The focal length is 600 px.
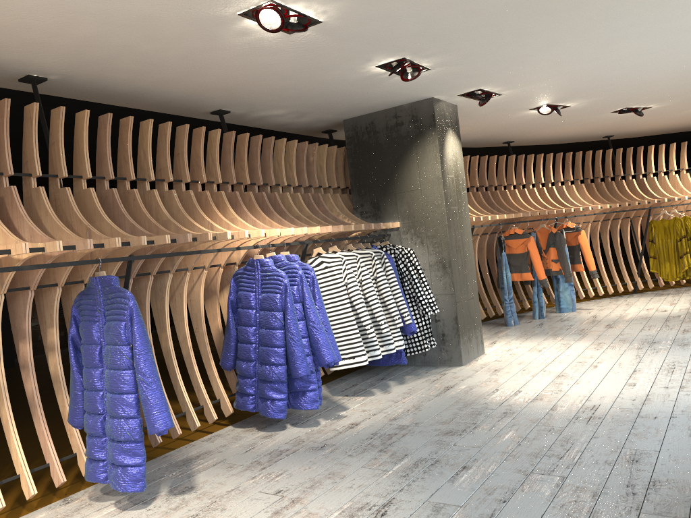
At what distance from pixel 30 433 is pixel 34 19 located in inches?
150

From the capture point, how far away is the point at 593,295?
9.85m

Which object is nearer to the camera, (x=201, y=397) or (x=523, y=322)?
(x=201, y=397)

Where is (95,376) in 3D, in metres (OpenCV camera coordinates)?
(-1.46, 0.75, 3.50)

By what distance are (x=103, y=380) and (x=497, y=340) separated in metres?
5.08

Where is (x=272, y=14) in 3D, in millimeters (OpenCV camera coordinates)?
(-433, -1387, 3541)

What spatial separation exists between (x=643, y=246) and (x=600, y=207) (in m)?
1.25

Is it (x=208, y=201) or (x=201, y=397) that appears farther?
(x=208, y=201)

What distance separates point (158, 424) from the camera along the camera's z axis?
10.9 ft

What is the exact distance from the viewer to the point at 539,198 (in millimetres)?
9623

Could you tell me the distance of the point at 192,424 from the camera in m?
4.60

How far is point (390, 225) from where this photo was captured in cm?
625

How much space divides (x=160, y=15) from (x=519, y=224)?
7008 millimetres

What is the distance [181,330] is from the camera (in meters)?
4.87

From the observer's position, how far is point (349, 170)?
6.74 m

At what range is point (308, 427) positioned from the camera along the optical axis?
4591 millimetres

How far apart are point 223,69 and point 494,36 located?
2.04 meters

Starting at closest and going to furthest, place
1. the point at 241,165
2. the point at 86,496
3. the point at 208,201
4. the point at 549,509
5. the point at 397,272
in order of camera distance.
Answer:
the point at 549,509 → the point at 86,496 → the point at 208,201 → the point at 241,165 → the point at 397,272

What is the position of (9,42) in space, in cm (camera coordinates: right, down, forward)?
(-199, -122, 354)

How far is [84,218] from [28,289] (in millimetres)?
585

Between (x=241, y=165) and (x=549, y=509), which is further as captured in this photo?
(x=241, y=165)

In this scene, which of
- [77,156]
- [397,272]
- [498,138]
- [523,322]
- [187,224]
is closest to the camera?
[77,156]

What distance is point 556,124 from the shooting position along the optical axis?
28.4ft
